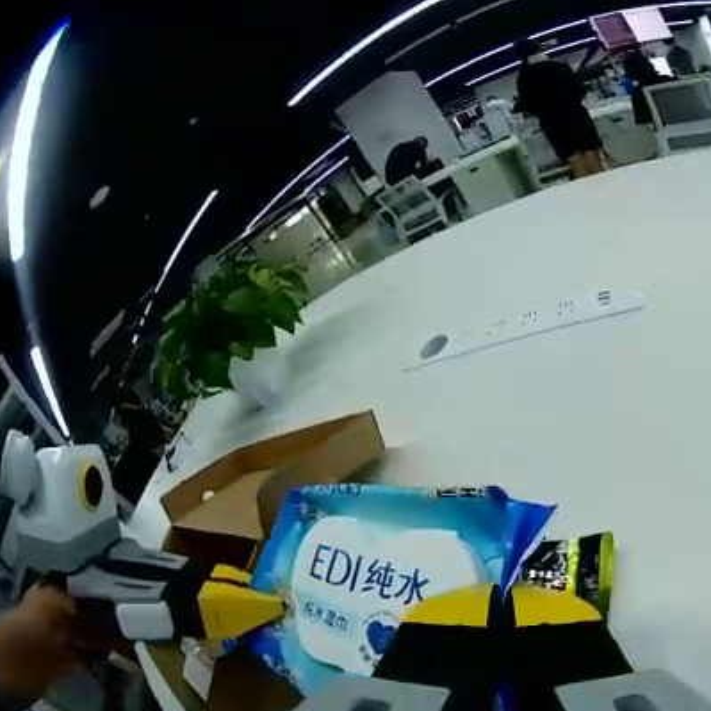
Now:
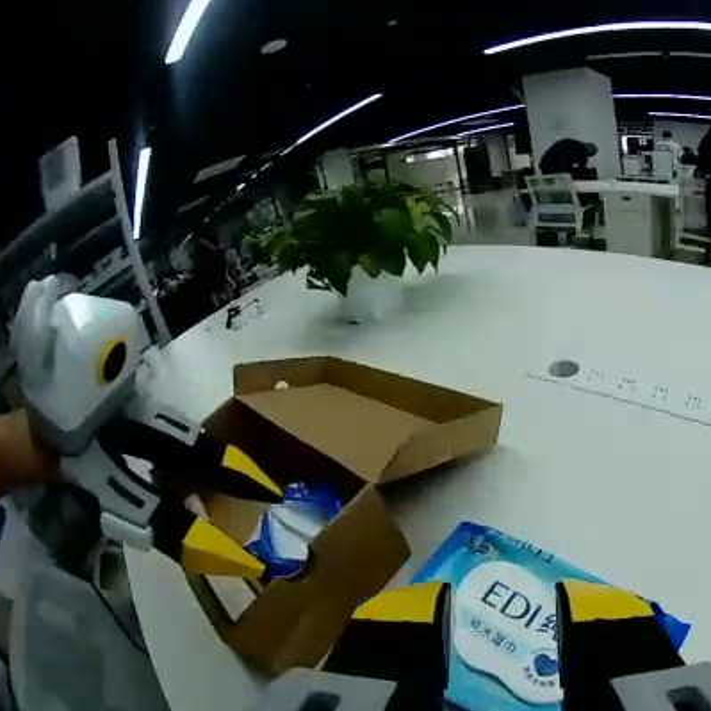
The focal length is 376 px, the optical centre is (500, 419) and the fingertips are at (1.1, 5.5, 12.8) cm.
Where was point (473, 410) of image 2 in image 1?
[337, 431]
